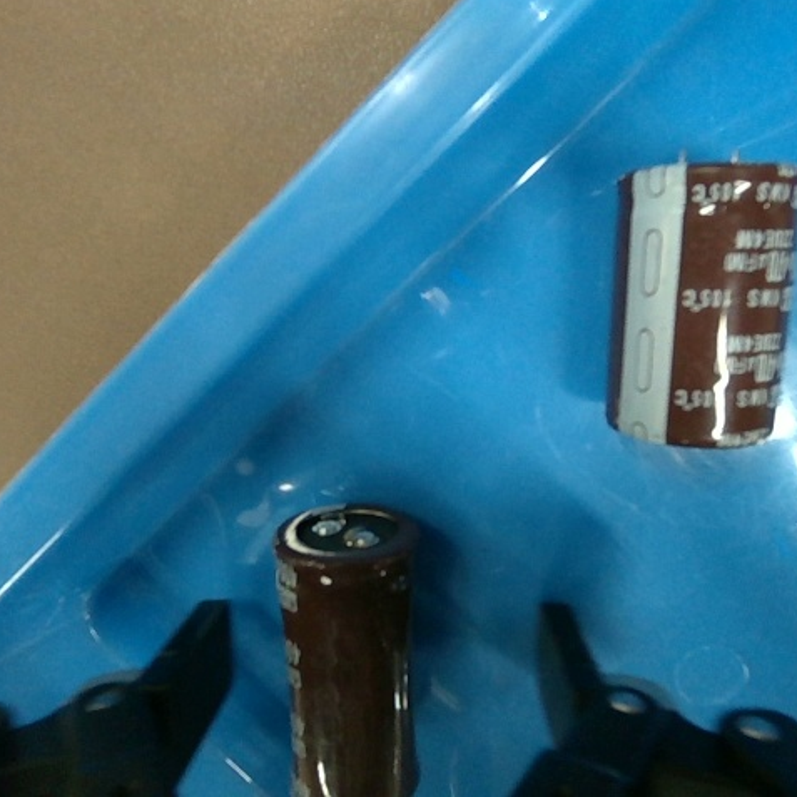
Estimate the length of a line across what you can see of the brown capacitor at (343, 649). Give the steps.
True span ≈ 2.4 cm
Opposite edges: (286, 649), (410, 649)
Span in the image = 410 - 286 = 124 px
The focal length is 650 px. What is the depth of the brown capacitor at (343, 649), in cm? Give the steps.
Depth = focal length × true span / span in the image = 650 × 2.4 / 124 = 12.6 cm
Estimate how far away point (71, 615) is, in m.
0.152
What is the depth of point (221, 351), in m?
0.111
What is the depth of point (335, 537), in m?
0.131
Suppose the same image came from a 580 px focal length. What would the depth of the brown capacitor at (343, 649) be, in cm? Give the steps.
Depth = focal length × true span / span in the image = 580 × 2.4 / 124 = 11.2 cm
